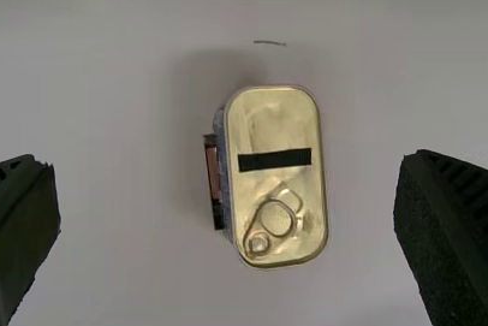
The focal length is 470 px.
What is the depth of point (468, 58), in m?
0.36
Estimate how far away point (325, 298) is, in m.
0.32
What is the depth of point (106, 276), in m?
0.28
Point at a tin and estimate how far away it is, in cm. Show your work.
Pixel: (275, 193)
Edge pixels: (258, 85), (273, 268)
Span in the image = √((273 - 258)² + (268 - 85)²) = 184 px
Physical span ≈ 10.1 cm
Depth = focal length × physical span / span in the image = 470 × 10.1 / 184 = 25.8 cm
